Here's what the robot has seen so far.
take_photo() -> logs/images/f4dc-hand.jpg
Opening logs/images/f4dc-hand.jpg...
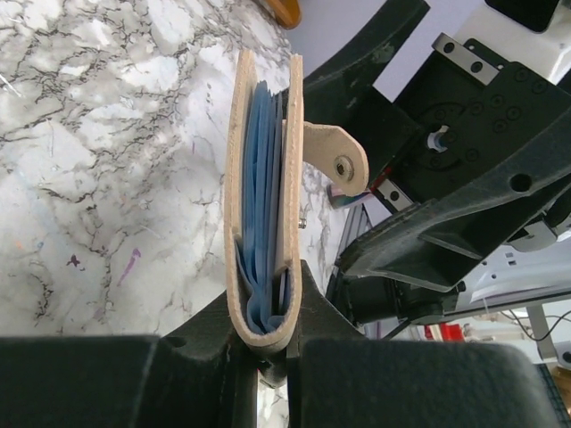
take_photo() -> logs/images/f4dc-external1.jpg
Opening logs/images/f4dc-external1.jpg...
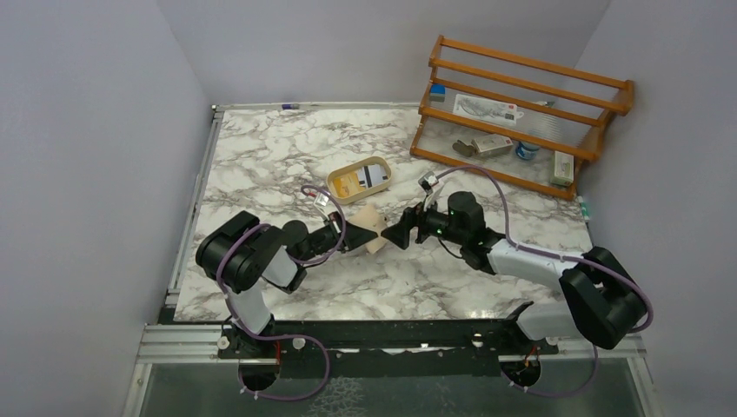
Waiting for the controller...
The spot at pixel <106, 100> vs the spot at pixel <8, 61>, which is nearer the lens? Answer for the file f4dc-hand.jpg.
spot at pixel <8, 61>

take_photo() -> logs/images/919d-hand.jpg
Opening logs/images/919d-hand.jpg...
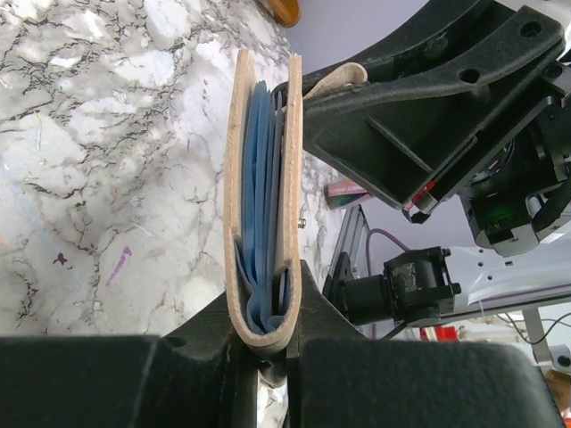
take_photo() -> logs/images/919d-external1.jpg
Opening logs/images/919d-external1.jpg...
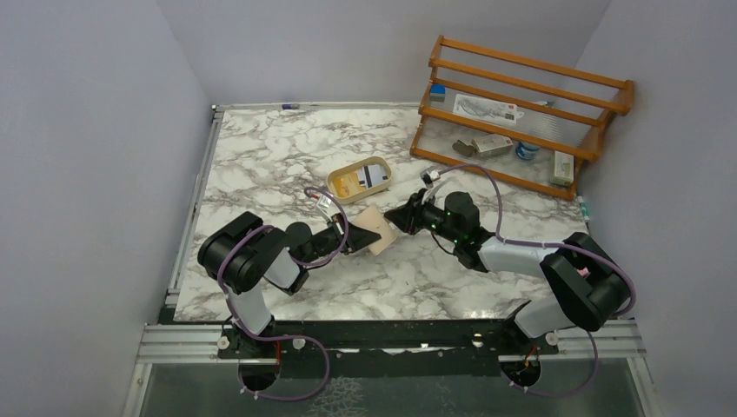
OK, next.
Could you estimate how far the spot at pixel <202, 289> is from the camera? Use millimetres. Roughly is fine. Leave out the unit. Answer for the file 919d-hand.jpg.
266

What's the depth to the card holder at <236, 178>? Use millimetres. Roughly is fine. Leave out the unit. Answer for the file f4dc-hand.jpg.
84

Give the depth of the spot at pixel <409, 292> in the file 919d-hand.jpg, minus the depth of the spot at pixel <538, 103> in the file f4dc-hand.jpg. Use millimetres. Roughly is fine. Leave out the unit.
289

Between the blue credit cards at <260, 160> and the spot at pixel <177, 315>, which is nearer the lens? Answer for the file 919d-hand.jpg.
blue credit cards at <260, 160>

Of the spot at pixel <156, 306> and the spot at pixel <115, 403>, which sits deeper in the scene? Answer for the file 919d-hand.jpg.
spot at pixel <156, 306>

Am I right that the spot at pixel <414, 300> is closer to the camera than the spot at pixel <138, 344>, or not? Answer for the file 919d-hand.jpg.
No

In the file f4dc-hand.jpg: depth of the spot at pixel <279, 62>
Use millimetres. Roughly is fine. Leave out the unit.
586

